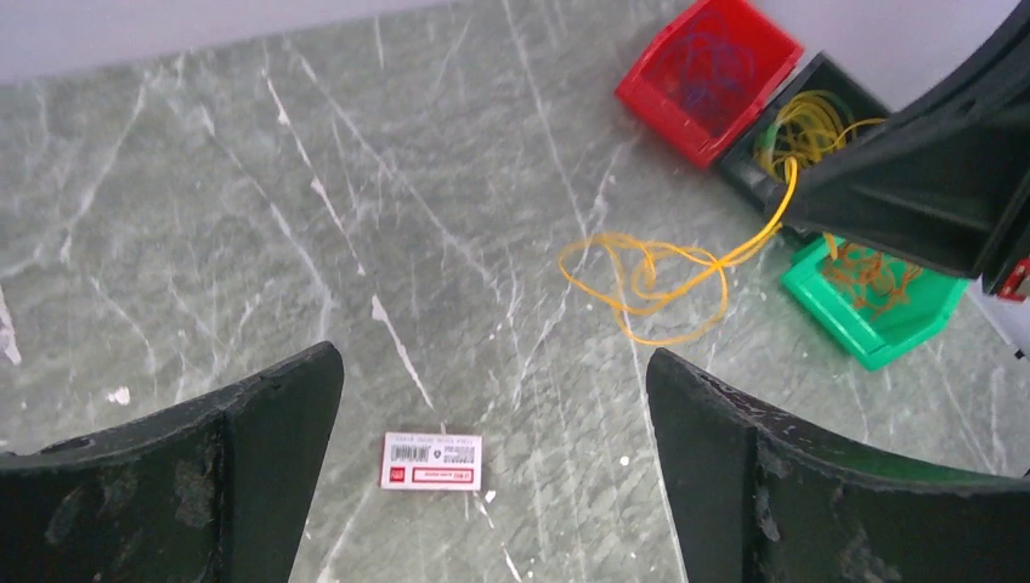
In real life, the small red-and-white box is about 0.069 meters long.
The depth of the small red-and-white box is 0.366 meters.
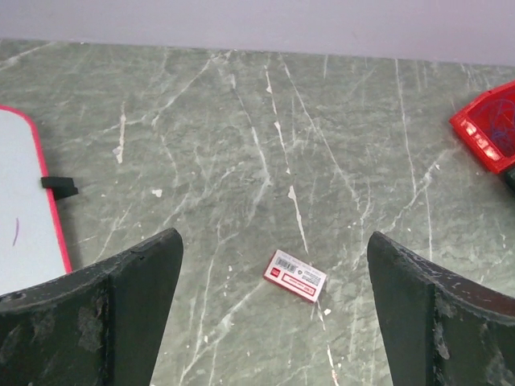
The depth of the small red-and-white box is 0.418 meters.
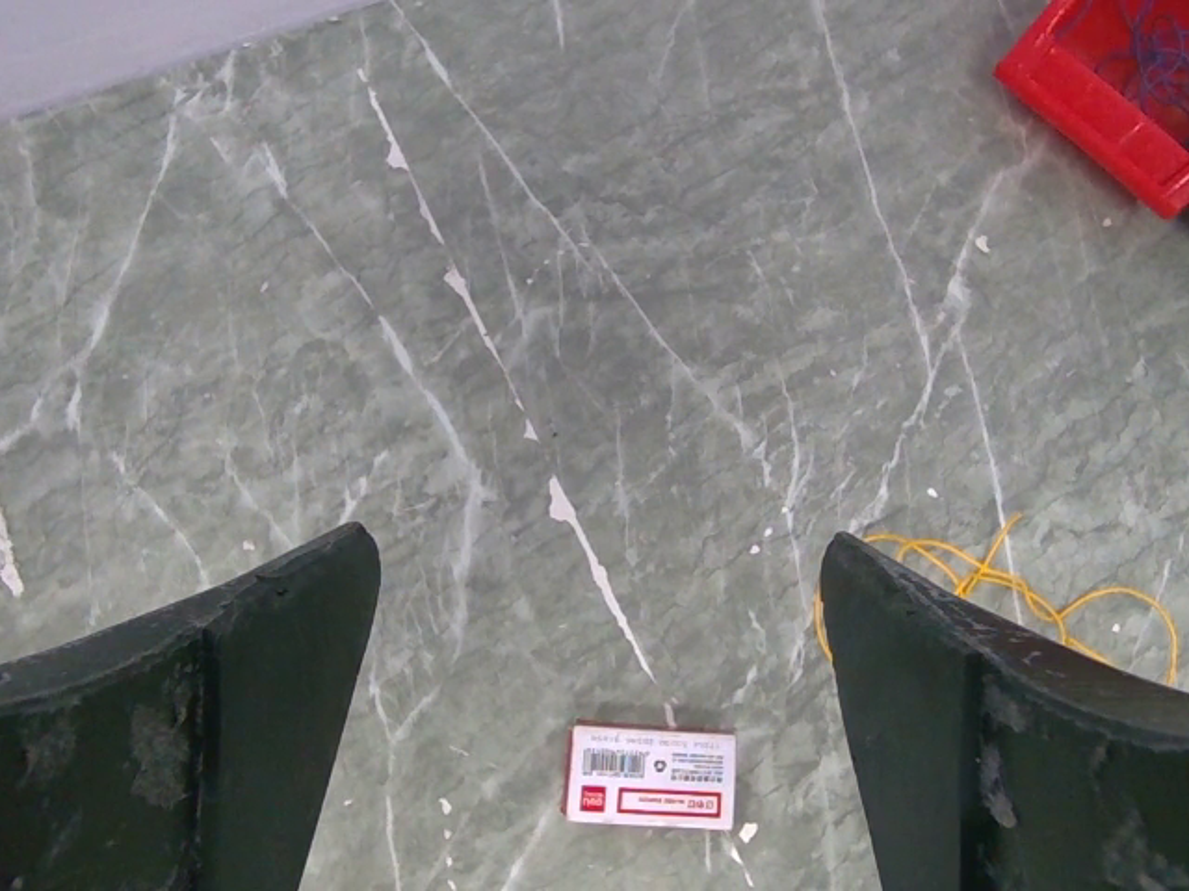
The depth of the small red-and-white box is 0.329 meters.
